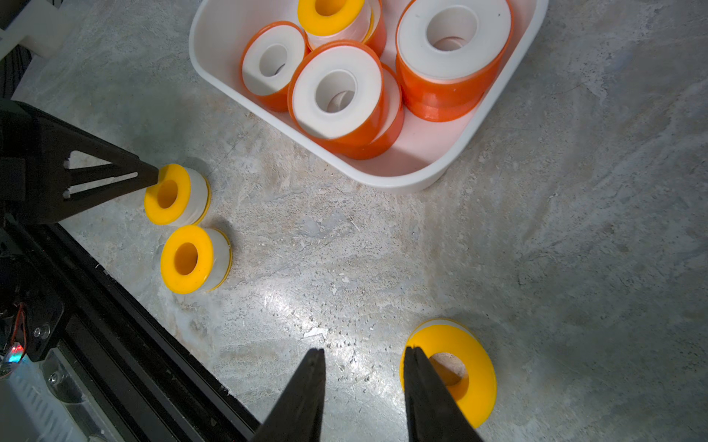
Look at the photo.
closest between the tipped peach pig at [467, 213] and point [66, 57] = No tipped peach pig visible.
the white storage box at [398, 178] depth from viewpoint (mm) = 139
